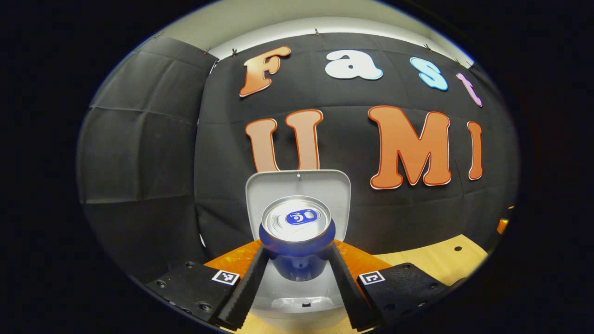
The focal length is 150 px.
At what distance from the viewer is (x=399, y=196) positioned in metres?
0.456

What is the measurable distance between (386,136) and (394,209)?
320 millimetres

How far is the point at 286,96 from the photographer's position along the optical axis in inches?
21.40

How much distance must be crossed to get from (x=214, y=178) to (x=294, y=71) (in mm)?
673

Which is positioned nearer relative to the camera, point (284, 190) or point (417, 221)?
point (284, 190)

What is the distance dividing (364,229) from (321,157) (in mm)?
383

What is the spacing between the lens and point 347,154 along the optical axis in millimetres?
486

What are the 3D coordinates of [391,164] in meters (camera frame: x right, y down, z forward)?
(0.334, -0.023, 0.443)

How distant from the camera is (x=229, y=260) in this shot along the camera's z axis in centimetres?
8.7

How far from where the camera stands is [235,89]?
61.3 cm

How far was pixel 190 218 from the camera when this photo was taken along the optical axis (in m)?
0.559

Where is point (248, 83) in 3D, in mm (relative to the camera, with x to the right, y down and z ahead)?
(-239, -493, 598)

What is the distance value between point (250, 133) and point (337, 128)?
1.132ft

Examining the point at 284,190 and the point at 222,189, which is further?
the point at 222,189

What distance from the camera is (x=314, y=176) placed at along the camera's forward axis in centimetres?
28.0

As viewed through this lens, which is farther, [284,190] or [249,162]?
[249,162]

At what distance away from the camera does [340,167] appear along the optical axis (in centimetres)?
50.1
